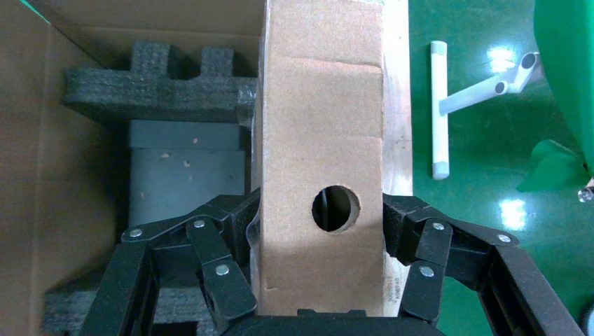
The distance between the lens and the spot at pixel 38,220 is 32.3cm.
Subtracting the depth of the spot at pixel 288,174 from that of the spot at pixel 178,103 gives 25.4cm.
The camera's distance to the spot at pixel 296,268 comes out to 12.0cm.
Checking the spot at pixel 452,191 against the cardboard box at 319,160, the farther from the camera turns out to be the spot at pixel 452,191.
From where the picture was taken, the spot at pixel 34,64 is about 30.8cm away.
The direct distance between the cardboard box at 319,160 and the spot at pixel 34,64 works out to 34.9cm.
